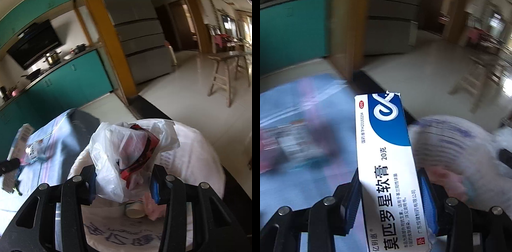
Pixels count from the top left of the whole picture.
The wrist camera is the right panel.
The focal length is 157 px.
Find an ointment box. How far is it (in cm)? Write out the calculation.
Pixel: (387, 173)
Endpoints: (359, 179), (416, 171)
Size in the image = √((416 − 359)² + (179 − 171)²) = 58 px
True size ≈ 3.9 cm
Depth = focal length × true size / size in the image = 157 × 3.9 / 58 = 10.6 cm
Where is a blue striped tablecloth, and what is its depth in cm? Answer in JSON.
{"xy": [269, 198], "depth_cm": 15.6}
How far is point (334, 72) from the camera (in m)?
1.346
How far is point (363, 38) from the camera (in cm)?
117.6
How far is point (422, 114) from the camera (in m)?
1.111
